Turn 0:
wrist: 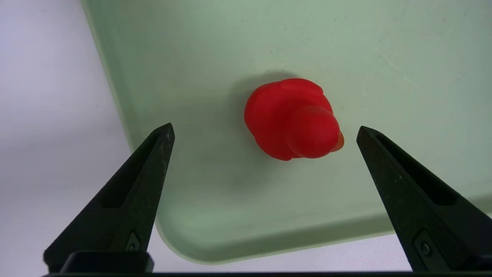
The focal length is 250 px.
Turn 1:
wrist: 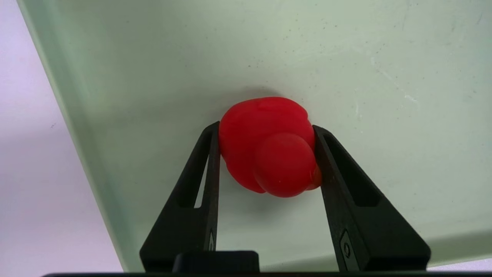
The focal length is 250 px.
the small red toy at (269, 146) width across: 5 centimetres
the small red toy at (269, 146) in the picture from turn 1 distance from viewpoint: 11 centimetres
